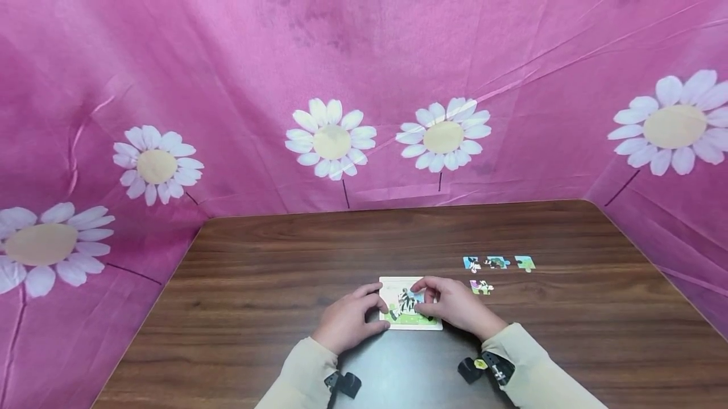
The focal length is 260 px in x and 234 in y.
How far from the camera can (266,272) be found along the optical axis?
22.49 inches

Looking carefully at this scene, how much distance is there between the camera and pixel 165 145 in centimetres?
53.9

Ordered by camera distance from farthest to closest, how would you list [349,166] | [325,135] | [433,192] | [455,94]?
[433,192], [349,166], [325,135], [455,94]

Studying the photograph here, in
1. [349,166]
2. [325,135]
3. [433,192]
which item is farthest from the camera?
[433,192]

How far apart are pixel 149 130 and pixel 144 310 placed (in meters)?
0.40

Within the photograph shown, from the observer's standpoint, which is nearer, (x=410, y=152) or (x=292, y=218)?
(x=410, y=152)

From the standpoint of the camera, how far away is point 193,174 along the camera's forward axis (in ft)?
2.01

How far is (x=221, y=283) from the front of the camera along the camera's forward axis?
56.6 centimetres

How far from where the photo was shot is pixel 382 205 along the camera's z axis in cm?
67.2

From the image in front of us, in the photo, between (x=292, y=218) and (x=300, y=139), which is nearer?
(x=300, y=139)

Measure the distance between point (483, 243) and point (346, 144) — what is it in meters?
0.38

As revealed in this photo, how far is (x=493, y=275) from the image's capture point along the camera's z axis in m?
0.52

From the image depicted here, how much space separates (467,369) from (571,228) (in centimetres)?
41.8

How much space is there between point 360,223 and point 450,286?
27.9 centimetres

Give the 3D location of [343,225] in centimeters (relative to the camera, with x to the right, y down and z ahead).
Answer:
(-3.6, 5.6, 65.0)

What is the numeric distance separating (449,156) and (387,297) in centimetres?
35.3

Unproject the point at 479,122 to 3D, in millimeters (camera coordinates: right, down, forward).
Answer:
(235, -178, 510)

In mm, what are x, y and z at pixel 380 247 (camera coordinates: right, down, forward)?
(50, 105, 586)

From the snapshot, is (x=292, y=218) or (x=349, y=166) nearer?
(x=349, y=166)

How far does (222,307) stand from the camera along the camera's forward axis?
52.4cm

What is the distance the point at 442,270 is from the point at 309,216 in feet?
1.20

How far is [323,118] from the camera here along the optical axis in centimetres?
50.1

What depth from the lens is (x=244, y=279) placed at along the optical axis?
0.56m
